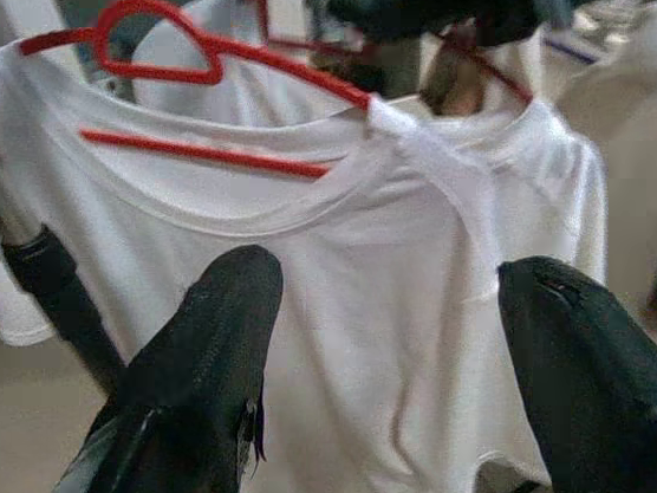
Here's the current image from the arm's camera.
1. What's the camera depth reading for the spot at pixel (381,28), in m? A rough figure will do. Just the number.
0.23
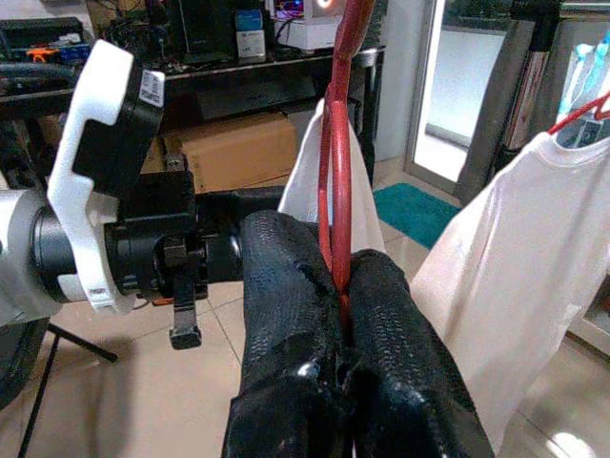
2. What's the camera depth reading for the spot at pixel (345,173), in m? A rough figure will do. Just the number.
0.08
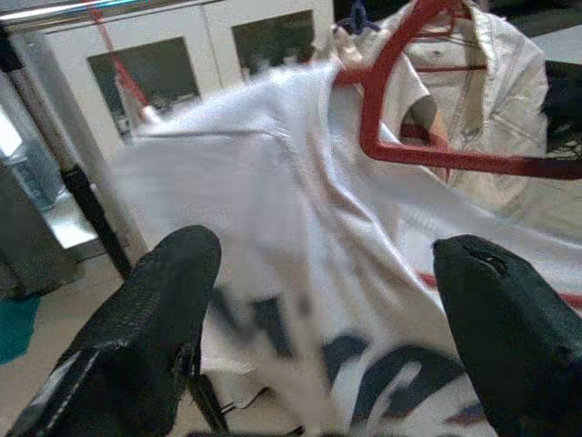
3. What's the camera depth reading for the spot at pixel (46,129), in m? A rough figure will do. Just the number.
0.42
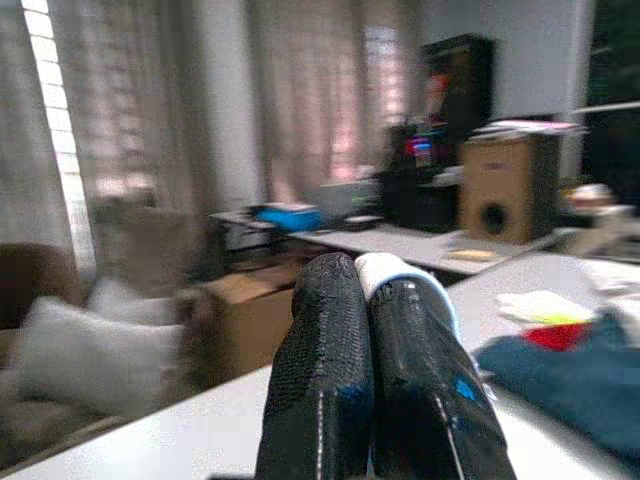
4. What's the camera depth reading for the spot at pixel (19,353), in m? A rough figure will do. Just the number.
0.97
